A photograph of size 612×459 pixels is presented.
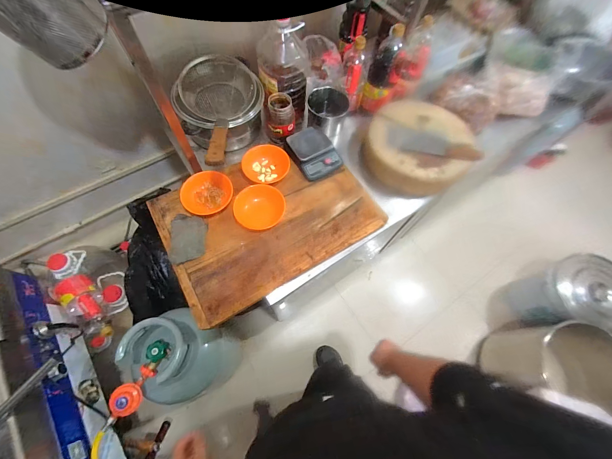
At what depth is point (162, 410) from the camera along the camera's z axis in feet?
4.554

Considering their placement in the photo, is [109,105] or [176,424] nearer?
[109,105]

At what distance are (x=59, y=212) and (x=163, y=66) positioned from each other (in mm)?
898

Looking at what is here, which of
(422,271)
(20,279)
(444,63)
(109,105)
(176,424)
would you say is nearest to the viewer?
(20,279)

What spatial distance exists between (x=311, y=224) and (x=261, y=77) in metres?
0.537

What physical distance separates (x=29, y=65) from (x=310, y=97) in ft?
2.853

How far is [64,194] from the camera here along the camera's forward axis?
1246 millimetres

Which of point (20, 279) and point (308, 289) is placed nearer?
point (20, 279)

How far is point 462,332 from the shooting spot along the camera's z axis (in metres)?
1.754

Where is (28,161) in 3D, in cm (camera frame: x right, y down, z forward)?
(-119.8, -29.4, 113.9)

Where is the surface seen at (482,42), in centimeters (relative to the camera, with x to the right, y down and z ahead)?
(89.5, -94.9, 133.9)

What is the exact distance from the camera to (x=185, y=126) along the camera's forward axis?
0.852 m

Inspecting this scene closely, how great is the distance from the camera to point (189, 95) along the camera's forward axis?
87.3cm

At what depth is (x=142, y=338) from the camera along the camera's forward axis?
909mm

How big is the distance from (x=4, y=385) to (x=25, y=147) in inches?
38.00

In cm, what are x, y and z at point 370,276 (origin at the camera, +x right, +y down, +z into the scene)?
(42.2, 30.3, 171.5)

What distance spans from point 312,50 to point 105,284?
1.242 metres

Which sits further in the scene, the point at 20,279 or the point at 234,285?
the point at 20,279

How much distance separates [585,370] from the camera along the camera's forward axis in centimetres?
127.4

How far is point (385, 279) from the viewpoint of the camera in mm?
1787

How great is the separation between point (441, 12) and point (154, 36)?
4.256ft

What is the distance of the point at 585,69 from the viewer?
135.3cm

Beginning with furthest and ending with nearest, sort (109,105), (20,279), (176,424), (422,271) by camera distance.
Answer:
(422,271), (176,424), (109,105), (20,279)
